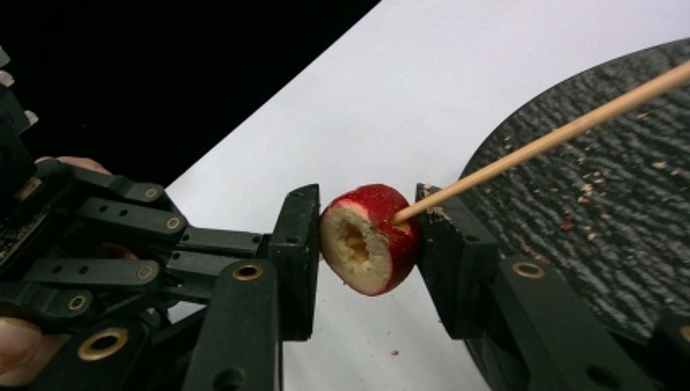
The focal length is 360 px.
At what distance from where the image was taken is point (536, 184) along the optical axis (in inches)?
6.93

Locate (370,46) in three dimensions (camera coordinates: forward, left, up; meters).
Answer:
(0.394, -0.029, 0.166)

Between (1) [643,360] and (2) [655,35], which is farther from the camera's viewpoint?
(2) [655,35]

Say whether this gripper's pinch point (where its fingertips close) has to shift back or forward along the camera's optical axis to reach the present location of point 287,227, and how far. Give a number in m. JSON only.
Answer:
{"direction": "back", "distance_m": 0.028}

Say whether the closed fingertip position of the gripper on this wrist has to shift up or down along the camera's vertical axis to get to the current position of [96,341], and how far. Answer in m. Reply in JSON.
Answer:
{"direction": "down", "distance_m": 0.016}

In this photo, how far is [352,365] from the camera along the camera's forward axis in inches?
7.22

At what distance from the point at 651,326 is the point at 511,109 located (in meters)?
0.150

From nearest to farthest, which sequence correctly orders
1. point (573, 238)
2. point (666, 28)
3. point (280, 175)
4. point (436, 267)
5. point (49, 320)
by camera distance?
point (436, 267) < point (49, 320) < point (573, 238) < point (666, 28) < point (280, 175)

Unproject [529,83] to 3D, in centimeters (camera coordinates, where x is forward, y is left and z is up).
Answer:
(24.0, -12.6, 7.6)

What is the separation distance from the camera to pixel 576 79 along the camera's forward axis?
0.189 meters

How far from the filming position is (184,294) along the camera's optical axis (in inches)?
5.91

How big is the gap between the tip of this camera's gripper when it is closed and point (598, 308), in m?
0.100

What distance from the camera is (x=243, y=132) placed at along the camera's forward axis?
1.391 feet

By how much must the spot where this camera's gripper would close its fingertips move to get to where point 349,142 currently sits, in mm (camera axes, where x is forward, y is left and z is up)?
(194, 5, 52)

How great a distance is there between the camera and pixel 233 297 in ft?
0.202

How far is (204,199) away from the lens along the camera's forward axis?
0.377 meters

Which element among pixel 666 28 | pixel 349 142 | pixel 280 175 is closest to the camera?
pixel 666 28

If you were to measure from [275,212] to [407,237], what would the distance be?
0.219 meters

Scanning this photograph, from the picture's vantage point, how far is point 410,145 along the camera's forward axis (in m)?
0.262

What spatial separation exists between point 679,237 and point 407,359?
0.404 feet

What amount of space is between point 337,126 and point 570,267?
229 mm

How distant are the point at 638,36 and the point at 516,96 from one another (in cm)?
7.5

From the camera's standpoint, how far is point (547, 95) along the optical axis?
19.3 cm

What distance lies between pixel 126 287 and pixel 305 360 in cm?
10.4

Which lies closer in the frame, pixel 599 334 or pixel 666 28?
pixel 599 334

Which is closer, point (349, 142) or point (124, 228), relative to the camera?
point (124, 228)

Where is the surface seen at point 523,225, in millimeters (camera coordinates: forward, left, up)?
(168, -85, -14)
